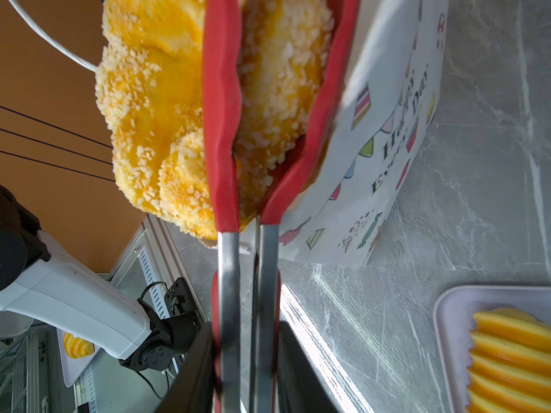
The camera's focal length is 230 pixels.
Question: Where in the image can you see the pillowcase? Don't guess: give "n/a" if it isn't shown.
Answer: n/a

Question: Looking at this photo, what's the depth of the sesame bun @ <144, 107>? I need it in millimeters. No need to be exact. Digits only. Don't guess: give "n/a" if it isn't shown.
Answer: 88

Question: Range to point <34, 231>? I need it in millimeters. No need to be exact. Digits only.
Answer: 191

